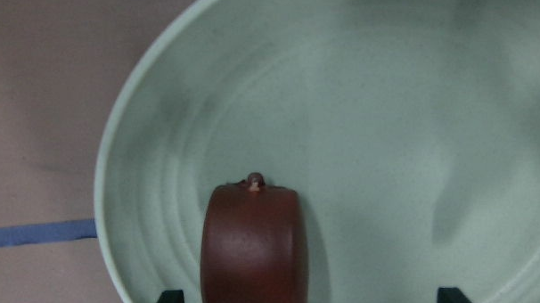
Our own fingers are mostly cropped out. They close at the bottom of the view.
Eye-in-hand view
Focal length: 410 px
Which way is the plate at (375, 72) from the hand, and how far along each of the hand's axes? Roughly is fine.
Answer:
1 in to the right; 3 in up; 0 in back
